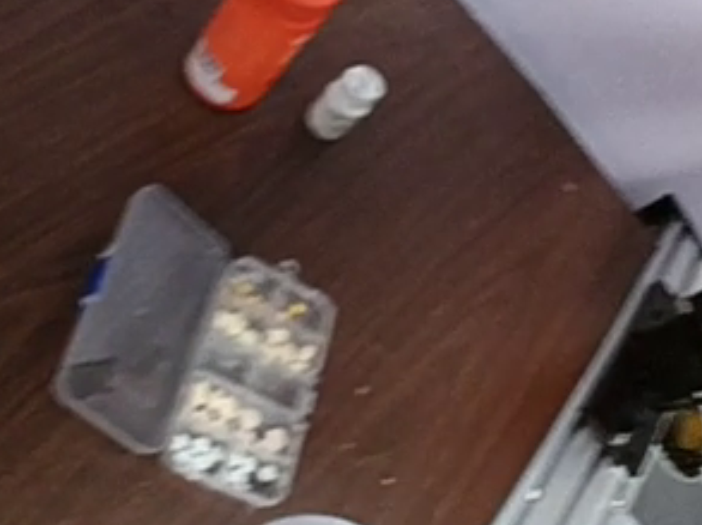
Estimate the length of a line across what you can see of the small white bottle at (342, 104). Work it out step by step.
Physical size ~ 6.1 cm
Endpoints: (313, 134), (378, 69)
Apparent size = sqrt((378 - 313)**2 + (134 - 69)**2) = 92 px
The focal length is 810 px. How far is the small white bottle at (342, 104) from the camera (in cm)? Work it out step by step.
Depth = focal length * physical size / apparent size = 810 * 6.1 / 92 = 53.7 cm
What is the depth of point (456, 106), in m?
0.61
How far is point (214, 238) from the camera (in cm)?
44.1
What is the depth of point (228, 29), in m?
0.44
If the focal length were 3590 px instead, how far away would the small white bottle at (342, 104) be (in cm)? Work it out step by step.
Depth = focal length * physical size / apparent size = 3590 * 6.1 / 92 = 238.0 cm
